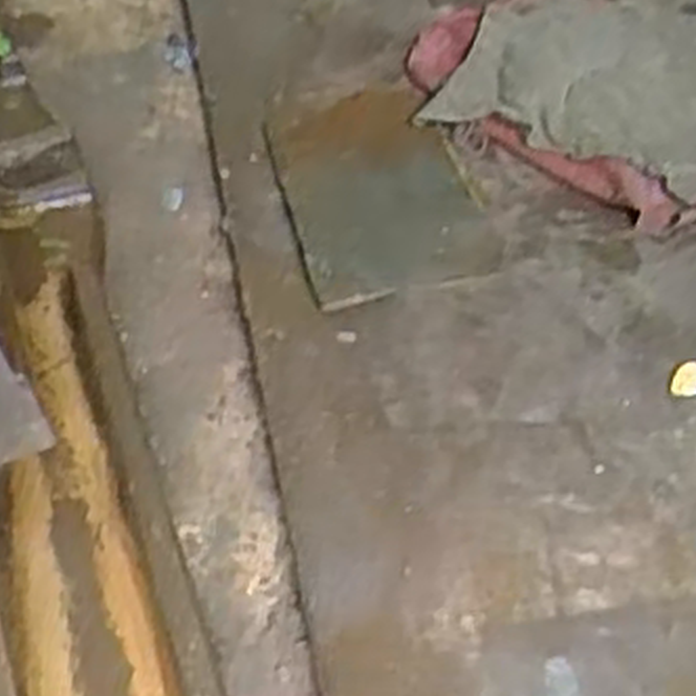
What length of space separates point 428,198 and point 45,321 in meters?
0.16

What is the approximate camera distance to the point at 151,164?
0.53 metres

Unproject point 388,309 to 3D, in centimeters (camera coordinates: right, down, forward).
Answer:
(1.5, -1.4, 44.1)

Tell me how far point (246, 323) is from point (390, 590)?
12.8cm

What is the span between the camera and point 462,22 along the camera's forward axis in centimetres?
55.7

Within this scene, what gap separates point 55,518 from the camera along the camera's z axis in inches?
14.73

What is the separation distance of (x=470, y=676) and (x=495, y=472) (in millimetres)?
72

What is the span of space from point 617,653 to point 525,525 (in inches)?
1.94

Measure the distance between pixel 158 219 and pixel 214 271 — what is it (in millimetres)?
41

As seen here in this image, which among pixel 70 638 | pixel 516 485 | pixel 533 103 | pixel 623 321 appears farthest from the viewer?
pixel 533 103

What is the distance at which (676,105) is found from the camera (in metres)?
0.51

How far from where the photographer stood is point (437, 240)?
464mm

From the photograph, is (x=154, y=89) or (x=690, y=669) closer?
(x=690, y=669)

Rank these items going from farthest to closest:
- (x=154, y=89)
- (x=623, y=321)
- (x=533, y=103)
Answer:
1. (x=154, y=89)
2. (x=533, y=103)
3. (x=623, y=321)

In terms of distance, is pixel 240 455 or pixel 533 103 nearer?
pixel 240 455

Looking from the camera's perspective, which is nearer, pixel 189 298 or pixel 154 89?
pixel 189 298

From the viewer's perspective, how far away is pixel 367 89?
0.54 m

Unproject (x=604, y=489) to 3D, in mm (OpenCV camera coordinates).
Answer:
(82, 45, 387)

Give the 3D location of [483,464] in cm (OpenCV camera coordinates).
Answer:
(4.4, 3.8, 39.4)

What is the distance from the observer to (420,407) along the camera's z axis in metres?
0.41

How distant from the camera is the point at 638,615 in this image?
0.36 m

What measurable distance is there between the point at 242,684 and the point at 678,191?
25.6 centimetres

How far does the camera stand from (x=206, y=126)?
21.19 inches
